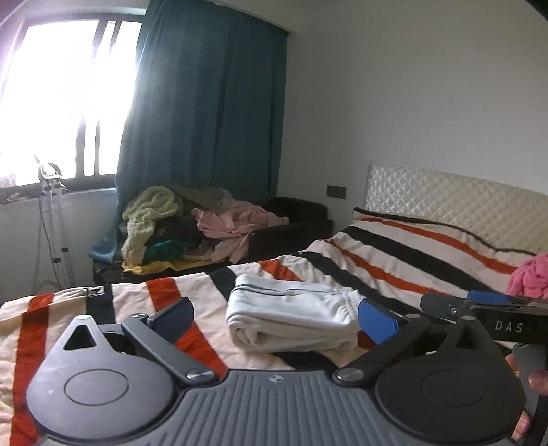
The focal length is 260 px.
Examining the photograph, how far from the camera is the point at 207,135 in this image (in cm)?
182.0

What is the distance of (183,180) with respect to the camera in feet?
5.83

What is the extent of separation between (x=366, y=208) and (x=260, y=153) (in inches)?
44.21

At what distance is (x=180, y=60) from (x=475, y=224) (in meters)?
2.21

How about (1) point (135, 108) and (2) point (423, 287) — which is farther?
(1) point (135, 108)

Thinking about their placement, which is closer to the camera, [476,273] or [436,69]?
[476,273]

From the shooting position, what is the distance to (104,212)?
1480 mm

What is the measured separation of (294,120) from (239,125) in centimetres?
47.5

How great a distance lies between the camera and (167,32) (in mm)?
1327

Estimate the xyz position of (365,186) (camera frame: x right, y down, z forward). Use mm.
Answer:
(577, -340, 1566)

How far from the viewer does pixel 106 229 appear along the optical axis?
1507 mm

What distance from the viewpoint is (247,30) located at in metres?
1.74

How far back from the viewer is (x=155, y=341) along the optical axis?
7.5cm

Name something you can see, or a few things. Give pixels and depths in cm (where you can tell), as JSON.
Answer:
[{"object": "striped bedspread", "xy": [393, 260], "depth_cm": 109.7}, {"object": "white stand", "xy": [51, 219]}, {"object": "pink garment", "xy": [530, 276]}, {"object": "quilted headboard", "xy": [445, 195], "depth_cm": 114.1}]

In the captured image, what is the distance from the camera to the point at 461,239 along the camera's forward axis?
1.02 m

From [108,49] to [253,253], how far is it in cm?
194.5

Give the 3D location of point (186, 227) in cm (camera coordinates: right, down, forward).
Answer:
(-56.5, -7.3, 153.9)
